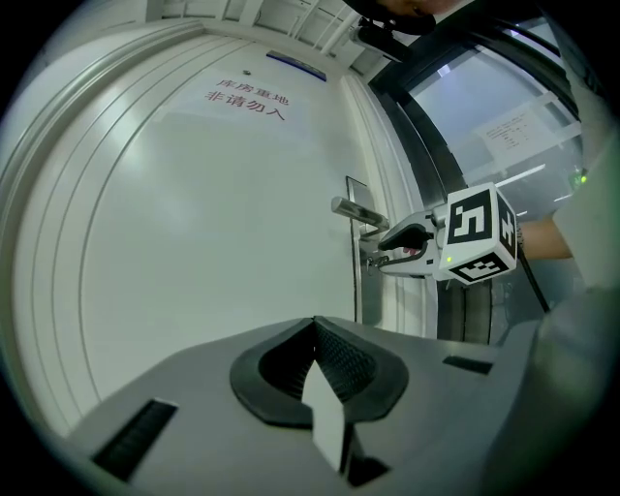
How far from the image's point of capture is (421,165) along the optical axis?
1.675 ft

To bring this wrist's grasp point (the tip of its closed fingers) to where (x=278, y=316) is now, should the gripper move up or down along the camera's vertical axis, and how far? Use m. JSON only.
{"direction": "down", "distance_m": 0.040}

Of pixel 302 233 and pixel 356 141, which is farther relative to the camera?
pixel 356 141

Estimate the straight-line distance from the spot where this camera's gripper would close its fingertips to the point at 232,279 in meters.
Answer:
0.120

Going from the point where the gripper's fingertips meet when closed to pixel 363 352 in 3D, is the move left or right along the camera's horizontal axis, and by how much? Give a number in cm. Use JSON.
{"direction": "right", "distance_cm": 1.9}

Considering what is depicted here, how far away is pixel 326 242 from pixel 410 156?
66.1 centimetres

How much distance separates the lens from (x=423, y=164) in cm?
51.0

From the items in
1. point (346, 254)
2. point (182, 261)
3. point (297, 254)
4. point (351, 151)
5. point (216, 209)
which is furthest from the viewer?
point (351, 151)

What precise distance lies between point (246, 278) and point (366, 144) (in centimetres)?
47.9

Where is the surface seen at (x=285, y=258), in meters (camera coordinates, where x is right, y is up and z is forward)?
(-0.036, -0.016, 0.207)

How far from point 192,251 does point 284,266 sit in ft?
0.398

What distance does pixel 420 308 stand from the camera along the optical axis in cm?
28.0

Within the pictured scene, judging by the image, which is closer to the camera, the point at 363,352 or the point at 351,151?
the point at 363,352

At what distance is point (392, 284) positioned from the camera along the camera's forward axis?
279 mm

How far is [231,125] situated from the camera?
200 millimetres

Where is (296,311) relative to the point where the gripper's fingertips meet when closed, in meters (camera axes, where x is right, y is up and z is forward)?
(-0.027, -0.039, 0.088)

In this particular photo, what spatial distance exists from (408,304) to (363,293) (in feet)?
0.398

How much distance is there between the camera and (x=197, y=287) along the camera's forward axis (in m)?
0.145

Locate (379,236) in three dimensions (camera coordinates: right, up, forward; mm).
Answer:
(153, 23, 309)

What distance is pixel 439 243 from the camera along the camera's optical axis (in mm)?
152

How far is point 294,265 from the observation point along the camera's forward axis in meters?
0.211

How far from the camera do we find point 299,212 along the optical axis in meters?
0.234

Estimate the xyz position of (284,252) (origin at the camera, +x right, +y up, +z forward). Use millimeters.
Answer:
(-38, -8, 208)

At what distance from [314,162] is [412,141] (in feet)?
2.181

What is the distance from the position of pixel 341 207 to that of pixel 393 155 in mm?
373

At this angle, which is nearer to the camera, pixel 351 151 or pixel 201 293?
pixel 201 293

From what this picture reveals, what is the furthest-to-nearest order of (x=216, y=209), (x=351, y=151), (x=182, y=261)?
(x=351, y=151) > (x=216, y=209) > (x=182, y=261)
